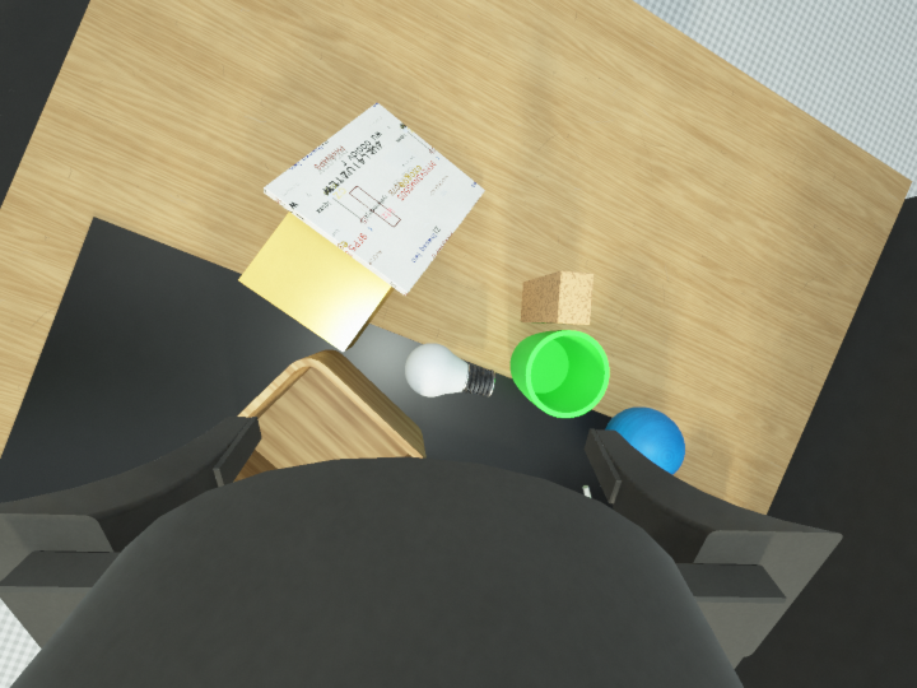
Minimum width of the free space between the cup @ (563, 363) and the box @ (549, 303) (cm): 0.5
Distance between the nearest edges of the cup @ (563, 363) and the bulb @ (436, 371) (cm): 1.8
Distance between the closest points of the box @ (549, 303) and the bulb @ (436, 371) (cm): 5.4
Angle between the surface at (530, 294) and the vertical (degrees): 0
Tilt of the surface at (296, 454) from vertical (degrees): 90
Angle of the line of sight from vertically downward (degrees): 9
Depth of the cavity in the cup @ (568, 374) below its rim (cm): 5.9
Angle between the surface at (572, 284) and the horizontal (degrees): 0
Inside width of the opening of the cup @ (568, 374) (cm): 6.3
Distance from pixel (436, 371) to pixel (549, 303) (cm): 10.5
